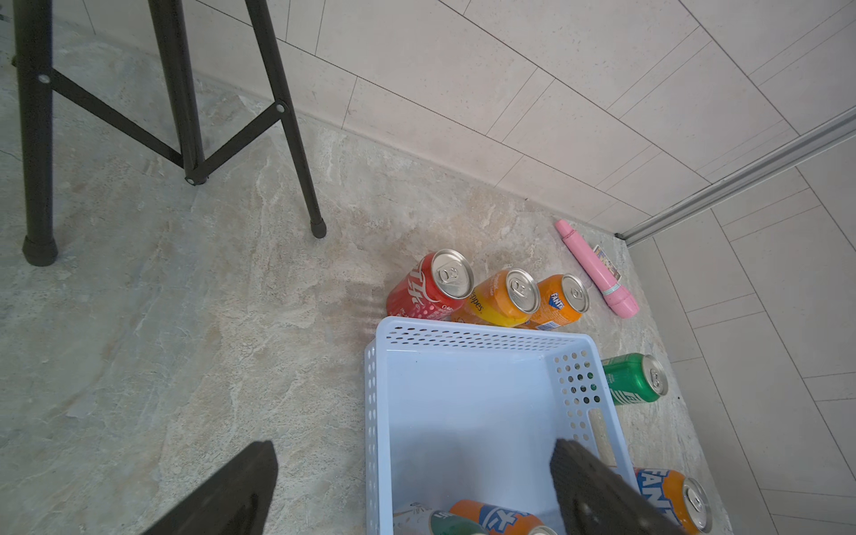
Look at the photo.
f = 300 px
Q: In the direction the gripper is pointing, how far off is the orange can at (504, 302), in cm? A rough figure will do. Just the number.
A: 23
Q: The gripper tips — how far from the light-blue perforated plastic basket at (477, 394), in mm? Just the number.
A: 325
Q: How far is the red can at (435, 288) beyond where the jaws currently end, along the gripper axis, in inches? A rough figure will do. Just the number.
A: 8
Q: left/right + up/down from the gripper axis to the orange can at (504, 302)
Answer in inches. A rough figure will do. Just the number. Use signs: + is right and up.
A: 4, -3
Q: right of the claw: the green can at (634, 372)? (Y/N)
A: Y
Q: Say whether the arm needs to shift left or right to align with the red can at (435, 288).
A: right
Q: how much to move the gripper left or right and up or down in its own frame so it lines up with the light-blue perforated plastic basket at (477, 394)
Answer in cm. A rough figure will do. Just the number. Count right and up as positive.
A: 8, -22
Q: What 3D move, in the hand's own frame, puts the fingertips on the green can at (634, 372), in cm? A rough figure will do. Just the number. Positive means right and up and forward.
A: 30, -20, 25
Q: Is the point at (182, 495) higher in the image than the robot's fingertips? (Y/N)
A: N
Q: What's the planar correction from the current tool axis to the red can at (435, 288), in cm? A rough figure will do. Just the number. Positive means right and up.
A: 2, -5
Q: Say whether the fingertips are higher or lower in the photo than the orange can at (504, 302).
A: lower
